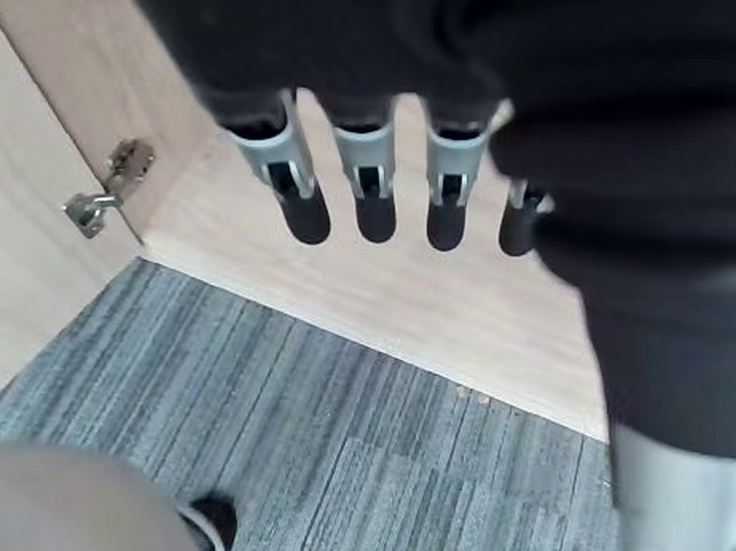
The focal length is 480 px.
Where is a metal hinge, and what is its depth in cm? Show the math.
Location: (129, 161)
Opposite edges: (75, 225), (148, 145)
Span in the image = √((148 - 75)² + (225 - 145)²) = 108 px
Real span ≈ 9.4 cm
Depth = focal length · real span / span in the image = 480 · 9.4 / 108 = 41.8 cm
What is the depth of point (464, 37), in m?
0.05
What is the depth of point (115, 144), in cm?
39.6
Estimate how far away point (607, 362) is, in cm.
6.1
